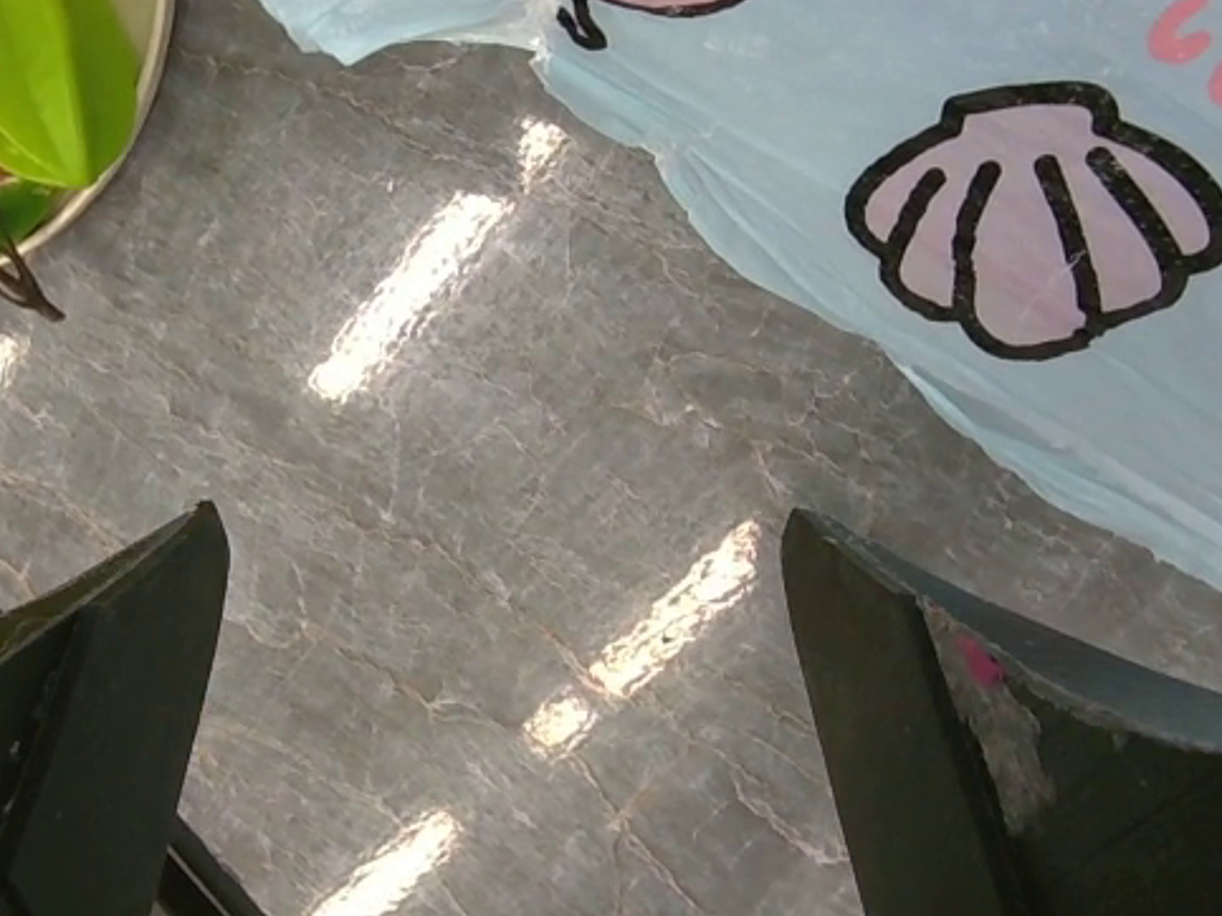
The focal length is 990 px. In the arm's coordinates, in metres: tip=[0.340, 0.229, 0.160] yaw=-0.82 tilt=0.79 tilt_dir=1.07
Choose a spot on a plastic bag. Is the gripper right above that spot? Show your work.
Plastic bag: at (967, 67)
Spot straight below the gripper: (660, 409)
Gap right in the picture ≈ 0.063 m
Gap up in the picture ≈ 0.067 m
Picture right, in the arm's axes = (cos(yaw), sin(yaw)) = (cos(-0.82), sin(-0.82)) = (0.682, -0.731)
Picture up, in the arm's axes = (-sin(yaw), cos(yaw)) = (0.731, 0.682)
Move = gap right · picture right + gap up · picture up = 0.063 · (0.682, -0.731) + 0.067 · (0.731, 0.682) = (0.092, 0.000) m
New position = tip + move = (0.340, 0.229) + (0.092, 0.000) = (0.432, 0.229) m
Distance to move = √(0.092² + 0.000²) = 0.092 m
Lined up (within 0.02 m)? 0.092 ≥ 0.02, so no
